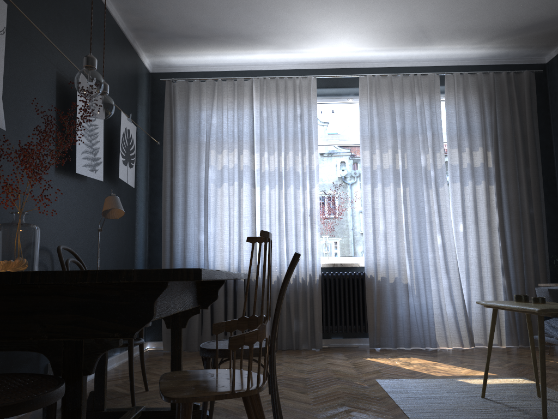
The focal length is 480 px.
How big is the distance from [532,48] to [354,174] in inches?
87.4

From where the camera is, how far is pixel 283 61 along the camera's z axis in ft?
17.0

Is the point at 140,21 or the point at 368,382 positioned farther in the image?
the point at 140,21

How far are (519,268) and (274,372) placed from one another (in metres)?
3.57

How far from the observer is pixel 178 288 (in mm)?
1997

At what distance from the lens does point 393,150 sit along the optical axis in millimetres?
4917

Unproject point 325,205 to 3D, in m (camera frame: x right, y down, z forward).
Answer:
(0.47, -0.11, 4.91)

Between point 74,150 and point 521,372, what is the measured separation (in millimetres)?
3514

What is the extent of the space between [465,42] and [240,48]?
7.41 feet

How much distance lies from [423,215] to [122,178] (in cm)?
286

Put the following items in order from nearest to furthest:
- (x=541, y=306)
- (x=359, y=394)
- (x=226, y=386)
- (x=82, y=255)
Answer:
1. (x=226, y=386)
2. (x=541, y=306)
3. (x=359, y=394)
4. (x=82, y=255)

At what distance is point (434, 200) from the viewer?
4881mm

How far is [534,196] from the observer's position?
483cm

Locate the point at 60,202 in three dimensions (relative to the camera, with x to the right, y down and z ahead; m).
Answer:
(-1.41, -0.09, 3.11)

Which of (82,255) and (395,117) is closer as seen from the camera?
(82,255)

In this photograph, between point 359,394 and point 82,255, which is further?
point 82,255

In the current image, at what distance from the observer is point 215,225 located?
4883mm

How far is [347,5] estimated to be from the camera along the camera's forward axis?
413 cm

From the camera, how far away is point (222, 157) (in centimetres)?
497

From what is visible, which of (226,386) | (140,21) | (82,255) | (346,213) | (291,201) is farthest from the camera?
(346,213)

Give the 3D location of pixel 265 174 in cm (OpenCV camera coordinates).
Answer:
(-14, -43, 491)

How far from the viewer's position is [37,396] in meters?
1.06

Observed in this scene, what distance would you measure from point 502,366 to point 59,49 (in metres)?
3.77
